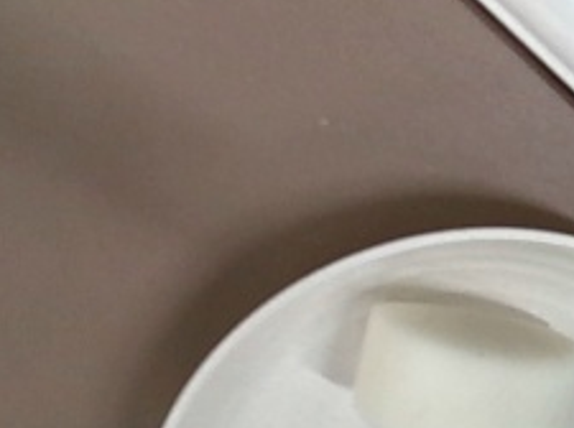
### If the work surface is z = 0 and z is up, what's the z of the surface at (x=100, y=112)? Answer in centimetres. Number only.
0.0

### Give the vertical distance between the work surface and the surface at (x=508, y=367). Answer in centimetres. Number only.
1.9

